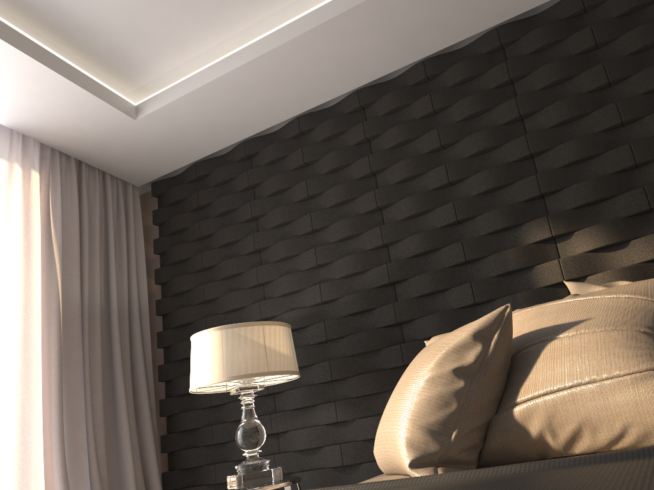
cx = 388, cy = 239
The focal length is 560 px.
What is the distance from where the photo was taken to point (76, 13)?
248 cm

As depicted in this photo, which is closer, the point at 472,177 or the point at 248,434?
the point at 248,434

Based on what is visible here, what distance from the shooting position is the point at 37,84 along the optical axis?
2617 millimetres

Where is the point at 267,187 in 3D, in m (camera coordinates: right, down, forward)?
(-0.70, -0.30, 3.23)

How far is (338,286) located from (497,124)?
113 cm

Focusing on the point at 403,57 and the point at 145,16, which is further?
the point at 403,57

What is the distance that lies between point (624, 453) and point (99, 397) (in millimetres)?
2831

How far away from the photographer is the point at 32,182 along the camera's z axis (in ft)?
9.63

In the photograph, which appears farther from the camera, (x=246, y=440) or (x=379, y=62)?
(x=379, y=62)

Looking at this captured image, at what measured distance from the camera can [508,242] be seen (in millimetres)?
2539

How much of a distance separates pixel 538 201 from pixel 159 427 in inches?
101

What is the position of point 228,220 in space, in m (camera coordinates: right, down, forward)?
(-0.96, -0.11, 3.36)

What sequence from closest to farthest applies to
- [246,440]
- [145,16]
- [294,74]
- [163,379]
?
[246,440], [145,16], [294,74], [163,379]

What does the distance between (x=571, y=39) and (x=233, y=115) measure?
5.92ft

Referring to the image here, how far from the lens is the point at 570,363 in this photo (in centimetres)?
131

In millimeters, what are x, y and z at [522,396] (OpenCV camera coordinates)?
(319, 375, 1339)

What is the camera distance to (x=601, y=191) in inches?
92.9

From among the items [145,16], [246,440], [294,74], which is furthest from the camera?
[294,74]

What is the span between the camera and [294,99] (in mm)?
3075

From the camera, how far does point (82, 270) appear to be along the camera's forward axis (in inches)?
123

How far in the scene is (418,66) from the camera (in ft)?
9.57

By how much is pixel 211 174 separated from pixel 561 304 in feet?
8.48

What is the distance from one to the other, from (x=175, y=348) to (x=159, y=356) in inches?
9.6
